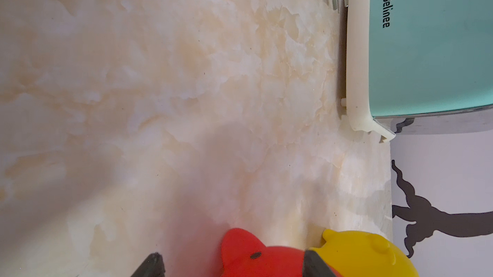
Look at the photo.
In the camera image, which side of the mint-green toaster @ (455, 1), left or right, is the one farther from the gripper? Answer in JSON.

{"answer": "right"}

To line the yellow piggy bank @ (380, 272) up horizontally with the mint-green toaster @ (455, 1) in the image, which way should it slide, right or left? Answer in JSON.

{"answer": "right"}

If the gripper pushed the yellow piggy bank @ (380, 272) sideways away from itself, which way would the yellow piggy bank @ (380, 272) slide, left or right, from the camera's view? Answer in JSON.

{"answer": "right"}

